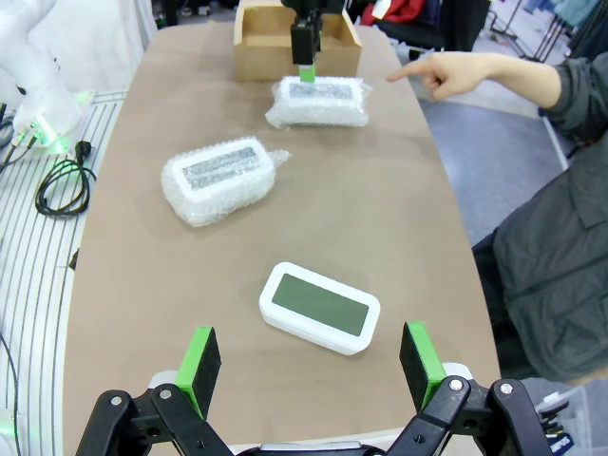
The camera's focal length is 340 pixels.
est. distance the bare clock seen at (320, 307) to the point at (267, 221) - 16 cm.
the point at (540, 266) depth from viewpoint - 49 cm.
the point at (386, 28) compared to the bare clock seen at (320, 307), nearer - The bare clock seen at (320, 307).
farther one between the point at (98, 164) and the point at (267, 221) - The point at (98, 164).
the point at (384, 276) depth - 46 cm.
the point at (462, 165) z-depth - 186 cm.
